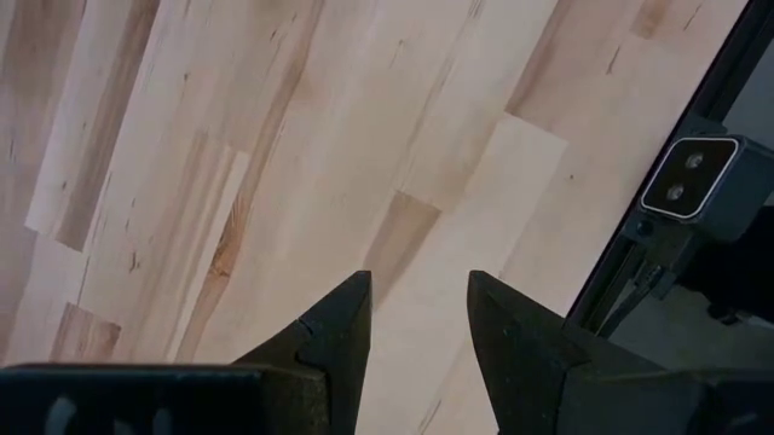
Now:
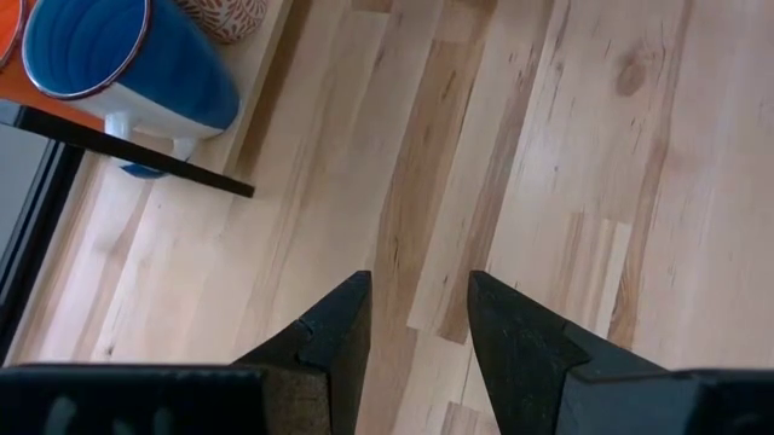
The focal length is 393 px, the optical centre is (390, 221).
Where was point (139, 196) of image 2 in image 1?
out of view
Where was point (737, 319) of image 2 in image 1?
[323, 259]
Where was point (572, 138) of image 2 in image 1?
[207, 42]
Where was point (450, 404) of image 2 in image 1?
[68, 304]
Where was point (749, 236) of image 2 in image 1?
[352, 184]
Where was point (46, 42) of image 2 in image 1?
out of view
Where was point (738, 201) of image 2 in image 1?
[352, 146]
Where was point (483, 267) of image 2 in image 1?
[103, 177]
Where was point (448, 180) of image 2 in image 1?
[69, 69]
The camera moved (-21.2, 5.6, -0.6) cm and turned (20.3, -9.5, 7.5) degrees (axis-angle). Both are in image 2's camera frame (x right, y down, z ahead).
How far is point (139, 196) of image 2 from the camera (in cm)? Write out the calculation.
In image 1: out of view, so can't triangulate
Estimated depth ≈ 36.9 cm
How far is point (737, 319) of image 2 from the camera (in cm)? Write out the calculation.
In image 1: (323, 259)
Lens distortion: small
With the camera's turn undone = (323, 259) rotated by (-20.3, 9.5, -7.5) degrees = (402, 415)
Shift in x = 402 - 737 = -335 px
Pixels from centre = 402 - 390 = 12 px
Depth = (focal length · move right - pixels from centre · move ahead) / shift = (393 · (-21.2) - 12 · (-0.6)) / (-335) = (-8331.6 - (-7.2)) / (-335) = -8324.4 / (-335) = 24.8 cm
